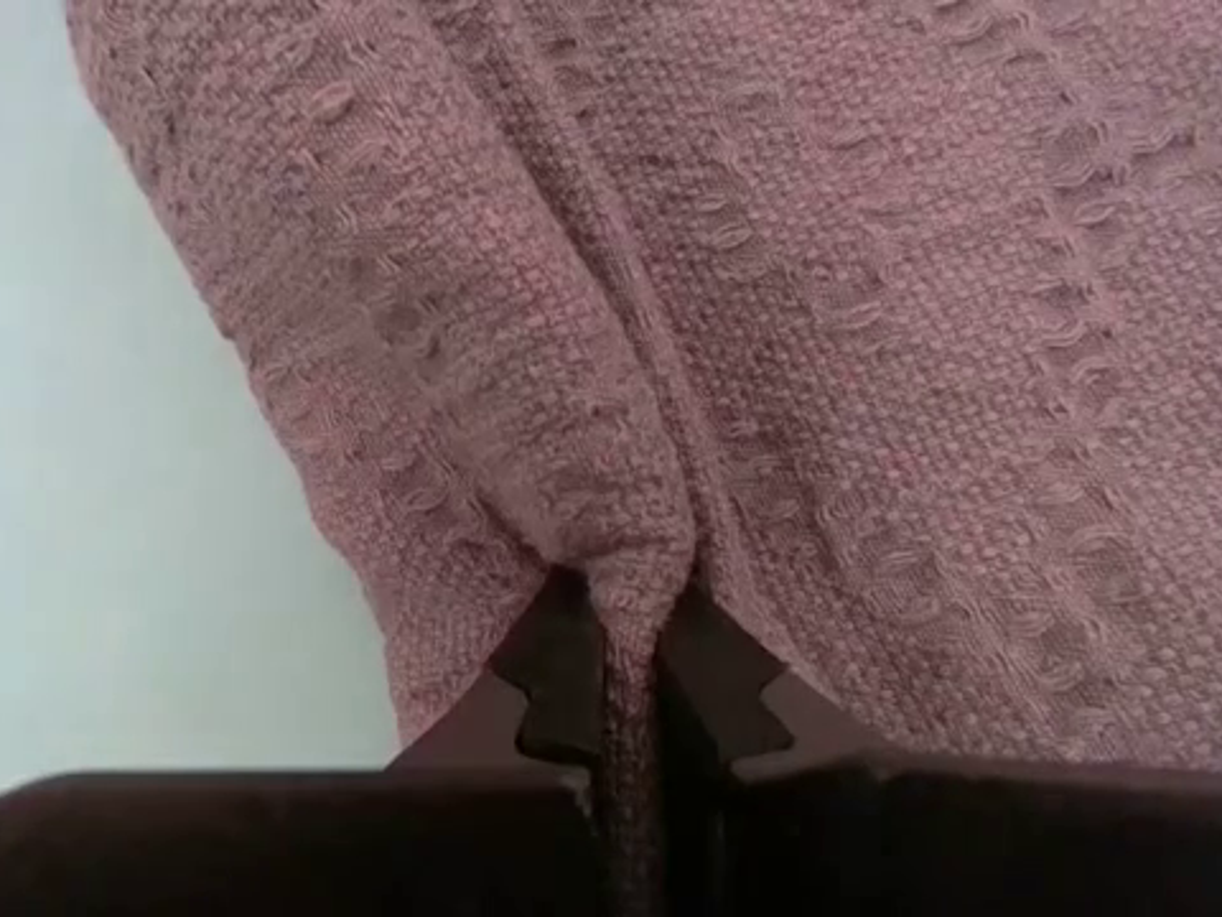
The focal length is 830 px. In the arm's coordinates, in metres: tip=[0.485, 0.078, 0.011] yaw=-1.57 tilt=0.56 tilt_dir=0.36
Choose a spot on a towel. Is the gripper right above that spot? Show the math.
Towel: pixel (609, 551)
Spot straight below the gripper: (610, 601)
Gap right in the picture ≈ 0.003 m
Gap up in the picture ≈ 0.006 m
Picture right, in the arm's axes = (cos(yaw), sin(yaw)) = (cos(-1.57), sin(-1.57)) = (0.001, -1.000)
Picture up, in the arm's axes = (-sin(yaw), cos(yaw)) = (1.000, 0.001)
Move = gap right · picture right + gap up · picture up = 0.003 · (0.001, -1.000) + 0.006 · (1.000, 0.001) = (0.006, -0.003) m
New position = tip + move = (0.485, 0.078) + (0.006, -0.003) = (0.491, 0.075) m
Length of the move = √(0.006² + (-0.003)²) = 0.007 m
Lined up (within 0.02 m)? 0.007 < 0.02, so yes
